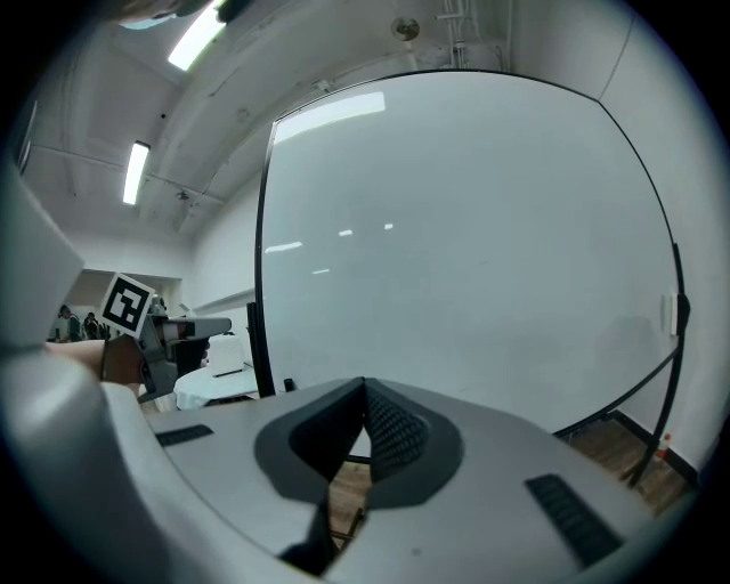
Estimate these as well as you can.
Checking the surface at (x=501, y=316) against the surface at (x=430, y=168), the farther from the camera turns out to be the surface at (x=430, y=168).
Checking the surface at (x=486, y=235) against the surface at (x=302, y=337), the farther from the camera turns out to be the surface at (x=302, y=337).
Checking the surface at (x=467, y=374) against the surface at (x=276, y=298), the farther from the camera turns out to be the surface at (x=276, y=298).
Measured from the camera, the surface at (x=475, y=237) is 0.21 metres away.
